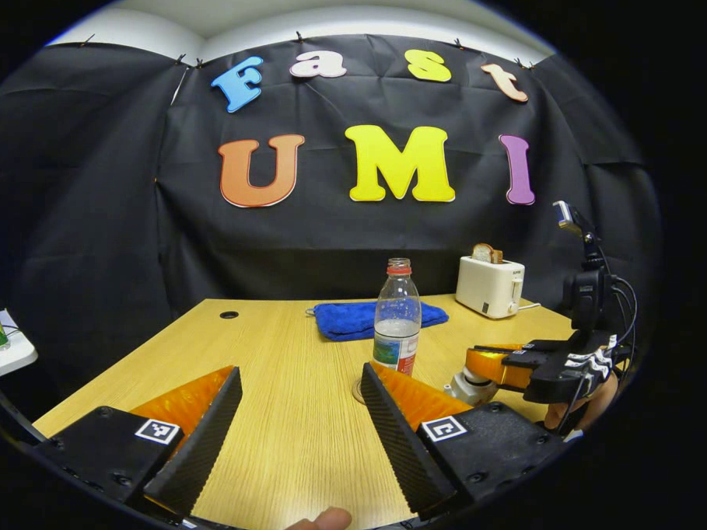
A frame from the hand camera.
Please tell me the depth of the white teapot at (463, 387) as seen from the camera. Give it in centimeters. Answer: ~24.1 centimeters
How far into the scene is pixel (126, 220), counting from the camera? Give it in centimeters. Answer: ~48.4 centimeters
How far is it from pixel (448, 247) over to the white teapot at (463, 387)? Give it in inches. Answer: ~23.0 inches
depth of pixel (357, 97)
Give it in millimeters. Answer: ~665 millimeters
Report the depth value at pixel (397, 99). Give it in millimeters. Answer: ~673 millimeters
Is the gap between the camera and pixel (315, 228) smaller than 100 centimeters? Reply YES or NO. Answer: YES
